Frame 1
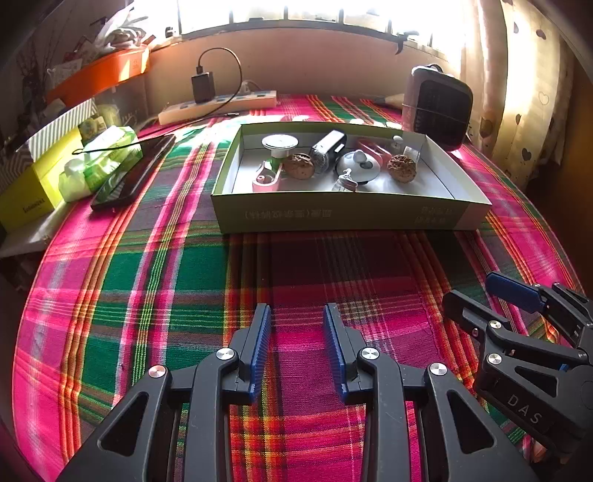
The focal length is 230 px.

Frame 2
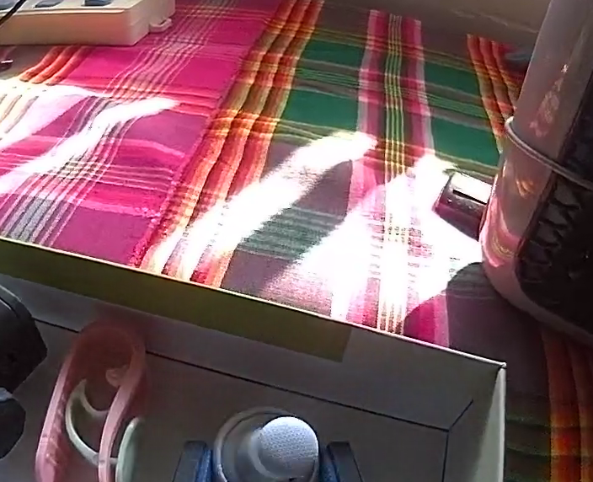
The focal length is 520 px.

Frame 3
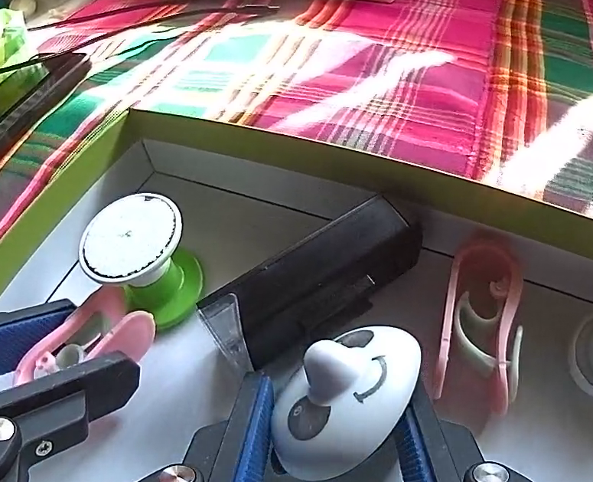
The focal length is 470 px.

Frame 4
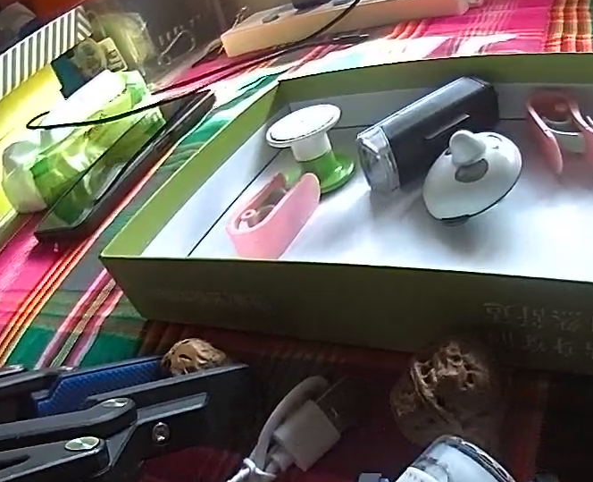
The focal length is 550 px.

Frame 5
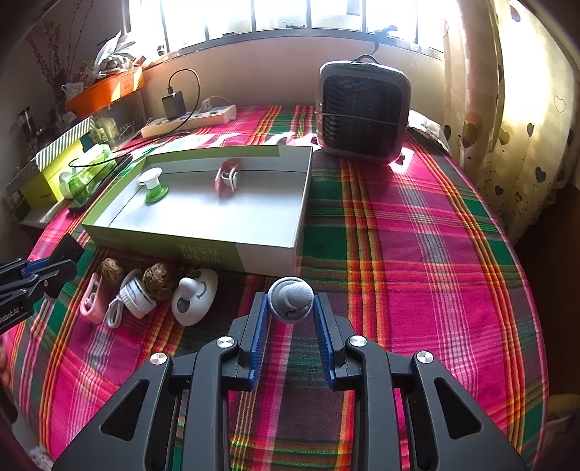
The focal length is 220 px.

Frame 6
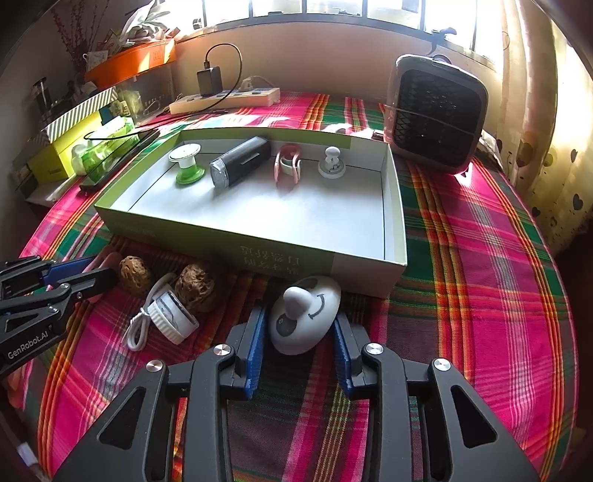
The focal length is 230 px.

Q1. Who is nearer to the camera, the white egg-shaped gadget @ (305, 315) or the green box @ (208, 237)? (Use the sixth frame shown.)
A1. the white egg-shaped gadget

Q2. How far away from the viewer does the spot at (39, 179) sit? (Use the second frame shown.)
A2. 0.196 m

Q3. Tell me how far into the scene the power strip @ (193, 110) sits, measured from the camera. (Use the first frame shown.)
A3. 0.358 m

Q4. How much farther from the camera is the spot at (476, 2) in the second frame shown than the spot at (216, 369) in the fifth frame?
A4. 0.326 m

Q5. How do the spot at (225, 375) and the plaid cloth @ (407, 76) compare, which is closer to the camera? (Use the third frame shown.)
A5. the spot at (225, 375)

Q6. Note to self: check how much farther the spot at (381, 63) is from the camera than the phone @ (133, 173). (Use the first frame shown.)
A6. 0.178 m

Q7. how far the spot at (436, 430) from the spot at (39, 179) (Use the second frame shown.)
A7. 0.177 m

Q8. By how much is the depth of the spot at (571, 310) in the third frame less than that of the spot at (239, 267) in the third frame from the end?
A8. 0.036 m

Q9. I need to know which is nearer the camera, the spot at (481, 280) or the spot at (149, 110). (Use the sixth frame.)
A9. the spot at (481, 280)

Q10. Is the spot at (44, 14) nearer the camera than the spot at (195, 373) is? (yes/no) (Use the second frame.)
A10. no

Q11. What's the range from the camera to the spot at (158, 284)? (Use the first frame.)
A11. 0.137 m

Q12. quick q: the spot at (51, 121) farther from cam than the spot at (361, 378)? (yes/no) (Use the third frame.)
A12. yes

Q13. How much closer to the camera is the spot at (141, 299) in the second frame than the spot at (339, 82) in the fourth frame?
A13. 0.153 m

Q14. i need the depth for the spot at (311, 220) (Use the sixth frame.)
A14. 0.171 m

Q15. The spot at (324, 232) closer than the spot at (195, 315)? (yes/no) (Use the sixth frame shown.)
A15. no

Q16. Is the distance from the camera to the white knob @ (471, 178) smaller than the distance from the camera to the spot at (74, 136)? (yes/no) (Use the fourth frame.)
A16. yes

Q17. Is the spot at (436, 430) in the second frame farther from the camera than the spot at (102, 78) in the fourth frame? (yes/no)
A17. no

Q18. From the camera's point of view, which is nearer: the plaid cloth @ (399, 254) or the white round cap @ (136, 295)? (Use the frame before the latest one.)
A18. the white round cap

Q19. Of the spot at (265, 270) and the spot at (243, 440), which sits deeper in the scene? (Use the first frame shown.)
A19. the spot at (265, 270)

